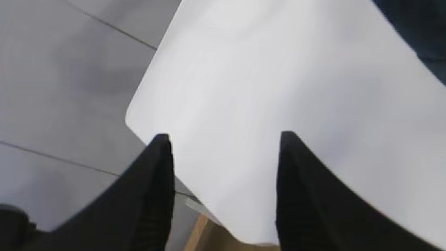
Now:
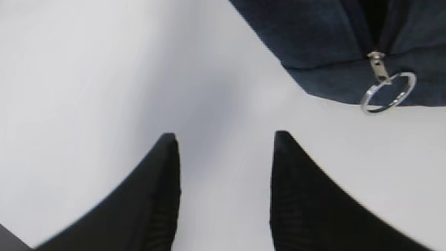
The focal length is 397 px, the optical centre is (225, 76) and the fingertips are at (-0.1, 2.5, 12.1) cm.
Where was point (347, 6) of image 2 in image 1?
out of view
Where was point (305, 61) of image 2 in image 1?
[437, 52]
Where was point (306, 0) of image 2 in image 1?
out of view
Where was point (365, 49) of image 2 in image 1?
out of view
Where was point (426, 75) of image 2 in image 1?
out of view
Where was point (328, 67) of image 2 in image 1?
out of view
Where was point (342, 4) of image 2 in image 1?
out of view
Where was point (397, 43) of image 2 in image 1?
out of view
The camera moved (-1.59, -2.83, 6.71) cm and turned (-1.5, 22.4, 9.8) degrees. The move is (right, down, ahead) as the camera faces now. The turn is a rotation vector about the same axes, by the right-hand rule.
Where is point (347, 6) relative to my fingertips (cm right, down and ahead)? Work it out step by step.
Same point in image 1: out of view, so can't triangulate
Estimated depth ≈ 14.7 cm
Right of the camera = (x - centre x) · depth / focal length = (347 - 225) · 14.7 / 397 = 4.5 cm
Down from the camera = (y - centre y) · depth / focal length = (6 - 76) · 14.7 / 397 = -2.6 cm
From the fingertips = (right, down, depth) - fingertips = (4.5, -2.6, 14.7) - (-0.1, 2.5, 12.1) = (4.6, -5.1, 2.6) cm
If I closed now, would that point be between the fingertips? no
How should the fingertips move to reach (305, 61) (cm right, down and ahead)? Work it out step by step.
Same point in image 1: (437, 52)
Lens distortion: small
Without the rotation = (437, 52) rotated by (1.5, -22.4, -9.8) degrees = (259, 25)
Shift in x = 259 - 305 = -46 px
Pixels from centre = 259 - 225 = 34 px
Depth = (focal length · move right - pixels from centre · move ahead) / shift = (397 · (-1.59) - 34 · 6.71) / (-46) = (-631.23 - 228.14) / (-46) = -859.37 / (-46) = 18.7 cm
Right of the camera = (x - centre x) · depth / focal length = (305 - 225) · 18.7 / 397 = 3.8 cm
Down from the camera = (y - centre y) · depth / focal length = (61 - 76) · 18.7 / 397 = -0.7 cm
From the fingertips = (right, down, depth) - fingertips = (3.8, -0.7, 18.7) - (-0.1, 2.5, 12.1) = (3.9, -3.2, 6.6) cm
If I closed now, would that point be between the fingertips? no
